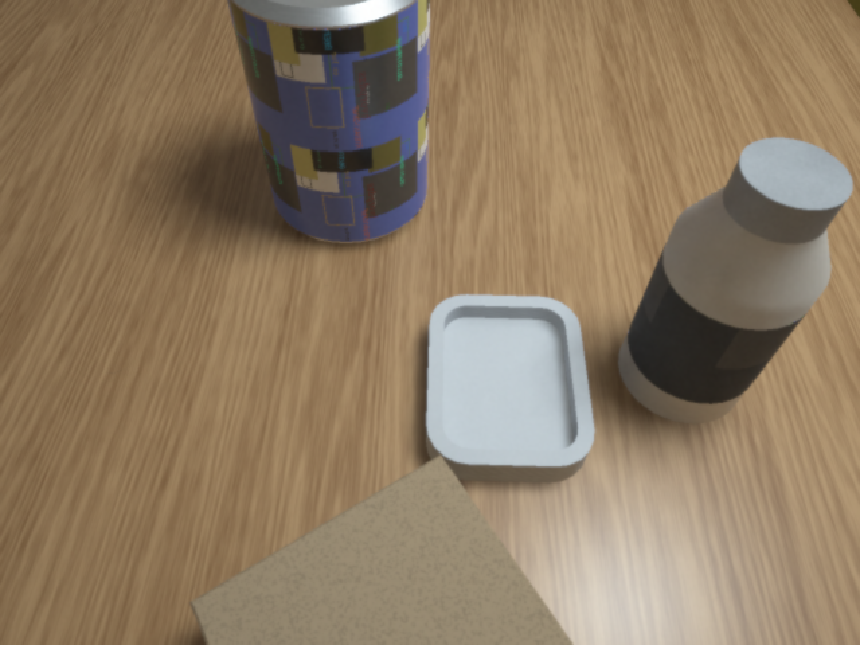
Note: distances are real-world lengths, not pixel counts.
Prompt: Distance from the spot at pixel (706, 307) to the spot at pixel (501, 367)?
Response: ~0.08 meters

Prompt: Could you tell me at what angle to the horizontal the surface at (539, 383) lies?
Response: ~0°

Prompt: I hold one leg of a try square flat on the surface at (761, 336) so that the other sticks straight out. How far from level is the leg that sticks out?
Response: ~0°

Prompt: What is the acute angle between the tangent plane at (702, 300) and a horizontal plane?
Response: ~90°

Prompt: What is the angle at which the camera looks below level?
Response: ~53°

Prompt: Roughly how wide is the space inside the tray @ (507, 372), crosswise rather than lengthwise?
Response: ~0.05 meters

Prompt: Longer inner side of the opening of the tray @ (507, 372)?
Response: ~0.06 meters

